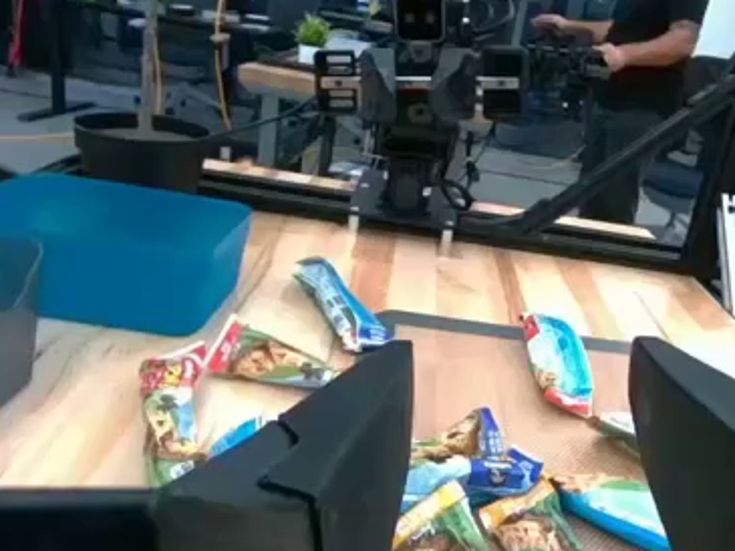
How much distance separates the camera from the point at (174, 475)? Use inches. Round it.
13 inches
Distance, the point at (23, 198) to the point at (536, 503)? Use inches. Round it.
18 inches
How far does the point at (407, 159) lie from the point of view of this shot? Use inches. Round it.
29 inches
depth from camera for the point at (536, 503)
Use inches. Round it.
13 inches
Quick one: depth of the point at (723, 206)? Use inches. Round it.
28 inches
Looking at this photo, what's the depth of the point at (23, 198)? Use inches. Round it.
22 inches
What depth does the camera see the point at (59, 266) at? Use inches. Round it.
19 inches
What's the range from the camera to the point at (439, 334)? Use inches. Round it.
21 inches
